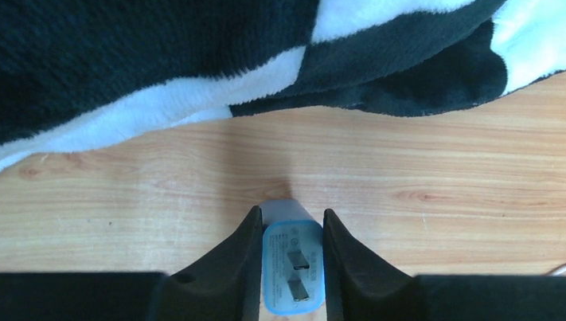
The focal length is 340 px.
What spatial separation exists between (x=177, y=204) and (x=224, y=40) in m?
0.12

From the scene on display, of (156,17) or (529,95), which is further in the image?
(529,95)

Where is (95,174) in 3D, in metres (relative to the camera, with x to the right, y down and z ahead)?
(-0.090, 0.007, 0.167)

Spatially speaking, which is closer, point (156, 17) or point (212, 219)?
point (156, 17)

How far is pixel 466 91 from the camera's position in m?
0.18

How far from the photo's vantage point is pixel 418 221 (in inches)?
7.71

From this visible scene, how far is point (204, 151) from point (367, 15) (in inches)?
4.48

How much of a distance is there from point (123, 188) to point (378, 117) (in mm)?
136

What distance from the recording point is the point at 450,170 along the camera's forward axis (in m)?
0.20

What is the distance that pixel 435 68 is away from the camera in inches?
6.69

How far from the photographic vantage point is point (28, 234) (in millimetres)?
165

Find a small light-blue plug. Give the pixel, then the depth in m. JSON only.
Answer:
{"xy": [291, 267], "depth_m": 0.133}

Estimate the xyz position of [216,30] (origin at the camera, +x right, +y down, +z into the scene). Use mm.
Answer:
(-13, -24, 66)

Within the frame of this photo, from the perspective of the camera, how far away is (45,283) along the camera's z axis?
0.113ft

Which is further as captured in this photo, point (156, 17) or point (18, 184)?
point (18, 184)

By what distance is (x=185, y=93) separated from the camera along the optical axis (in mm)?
82

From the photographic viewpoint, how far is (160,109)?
88mm

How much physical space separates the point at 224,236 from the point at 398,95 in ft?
0.37
